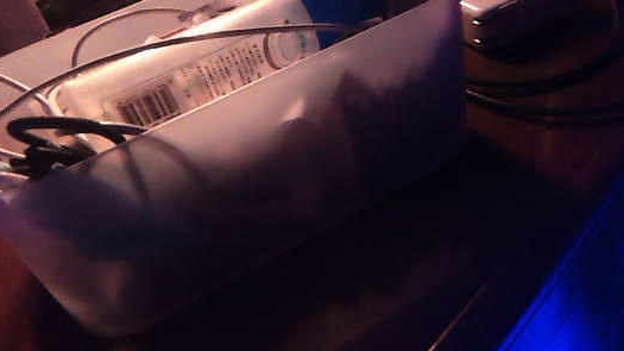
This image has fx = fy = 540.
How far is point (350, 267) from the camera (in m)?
0.244
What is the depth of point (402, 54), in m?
0.228
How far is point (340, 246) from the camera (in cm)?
25.5
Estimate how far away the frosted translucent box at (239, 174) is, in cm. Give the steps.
Real span ≈ 20.5 cm
Edges: (35, 275), (461, 66)
Apparent span = √((461 − 35)² + (275 − 66)²) = 475 px
Depth = focal length × real span / apparent span = 540 × 20.5 / 475 = 23.3 cm
